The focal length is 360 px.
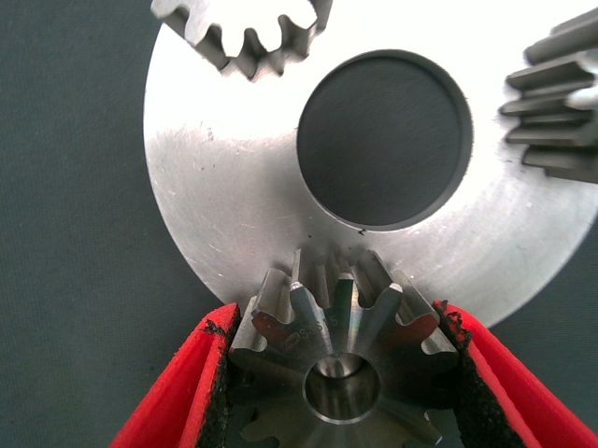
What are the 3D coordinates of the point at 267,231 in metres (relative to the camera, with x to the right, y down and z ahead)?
(-0.011, 0.004, 0.108)

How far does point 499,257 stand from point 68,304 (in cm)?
14.2

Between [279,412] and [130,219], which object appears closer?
[279,412]

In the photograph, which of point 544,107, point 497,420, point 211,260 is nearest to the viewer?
point 497,420

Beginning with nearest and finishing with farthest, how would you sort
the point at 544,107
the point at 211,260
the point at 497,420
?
the point at 497,420 → the point at 544,107 → the point at 211,260

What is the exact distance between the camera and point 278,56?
88 millimetres

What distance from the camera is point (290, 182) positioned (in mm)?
106

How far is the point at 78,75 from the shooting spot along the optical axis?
0.106 m

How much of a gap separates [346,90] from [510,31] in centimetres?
4.6

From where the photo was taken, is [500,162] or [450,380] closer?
[450,380]

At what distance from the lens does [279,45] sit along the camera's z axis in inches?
3.11

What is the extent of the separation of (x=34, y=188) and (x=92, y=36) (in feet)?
0.165

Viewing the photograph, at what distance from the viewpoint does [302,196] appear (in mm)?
107

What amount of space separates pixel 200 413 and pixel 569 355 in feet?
0.435

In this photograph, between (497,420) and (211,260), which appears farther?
(211,260)

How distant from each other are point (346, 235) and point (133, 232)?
69 mm

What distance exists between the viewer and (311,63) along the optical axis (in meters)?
0.098

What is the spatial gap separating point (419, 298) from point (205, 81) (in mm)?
78

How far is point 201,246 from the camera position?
11.0cm

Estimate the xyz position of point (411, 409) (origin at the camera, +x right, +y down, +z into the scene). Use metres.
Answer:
(0.023, 0.041, 0.077)

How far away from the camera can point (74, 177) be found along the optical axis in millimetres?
112

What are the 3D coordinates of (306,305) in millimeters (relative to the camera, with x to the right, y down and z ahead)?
(0, 18, 73)

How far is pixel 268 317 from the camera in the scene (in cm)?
7.4
